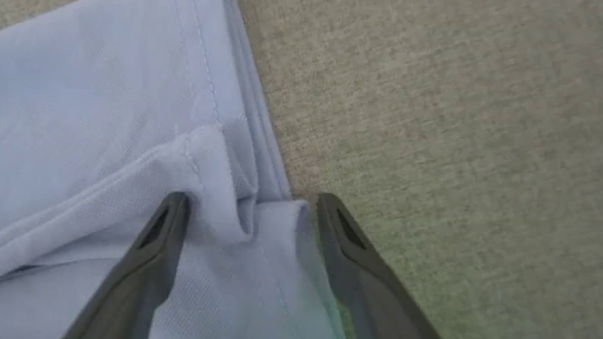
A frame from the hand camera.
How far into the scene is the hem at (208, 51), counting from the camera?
111 millimeters
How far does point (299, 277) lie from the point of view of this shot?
103 millimeters
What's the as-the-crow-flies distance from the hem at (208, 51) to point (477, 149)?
92 millimeters
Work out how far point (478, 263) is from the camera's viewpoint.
108 millimeters
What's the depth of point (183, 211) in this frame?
96 millimeters
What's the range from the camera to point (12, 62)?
113 millimeters
